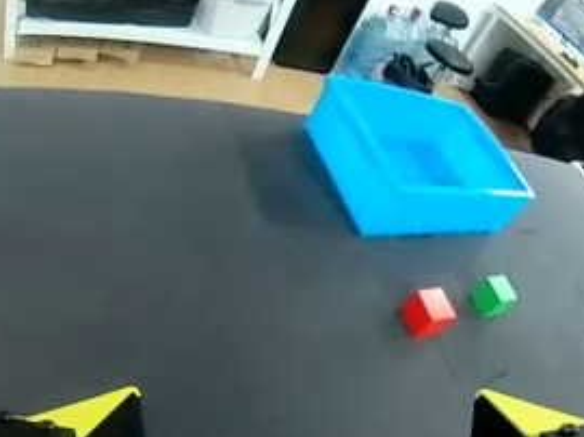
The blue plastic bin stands 73 millimetres high.
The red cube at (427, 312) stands 28 millimetres high.
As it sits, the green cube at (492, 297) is 29 millimetres tall.
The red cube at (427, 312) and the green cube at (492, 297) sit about 98 millimetres from each other.
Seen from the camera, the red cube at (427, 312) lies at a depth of 352 millimetres.
